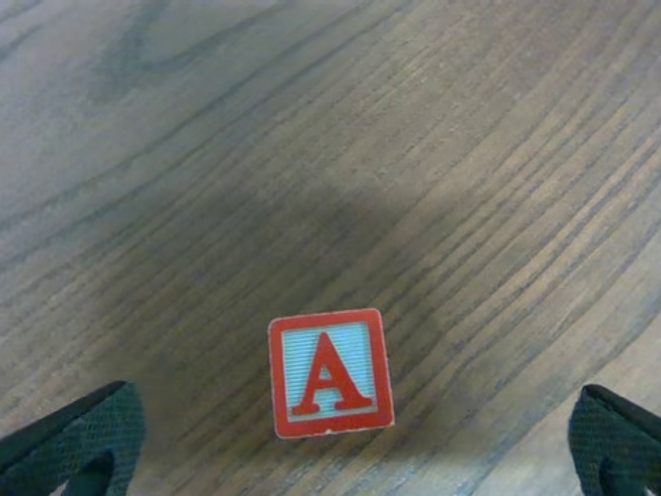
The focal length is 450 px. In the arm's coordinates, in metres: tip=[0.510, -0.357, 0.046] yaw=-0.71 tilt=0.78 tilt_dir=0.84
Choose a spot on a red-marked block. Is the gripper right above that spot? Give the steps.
Red-marked block: pixel (329, 371)
Spot straight below the gripper: (347, 405)
Gap right in the image ≈ -0.004 m
Gap up in the image ≈ 0.008 m
Image right, in the arm's axes = (cos(yaw), sin(yaw)) = (cos(-0.71), sin(-0.71)) = (0.758, -0.652)
Image up, in the arm's axes = (-sin(yaw), cos(yaw)) = (0.652, 0.758)
Move = gap right × image right + gap up × image up = -0.004 × (0.758, -0.652) + 0.008 × (0.652, 0.758) = (0.002, 0.009) m
Target = tip + move = (0.510, -0.357) + (0.002, 0.009) = (0.512, -0.348) m
Length of the move = √(0.002² + 0.009²) = 0.009 m
Lined up (within 0.02 m)? 0.009 < 0.02, so yes
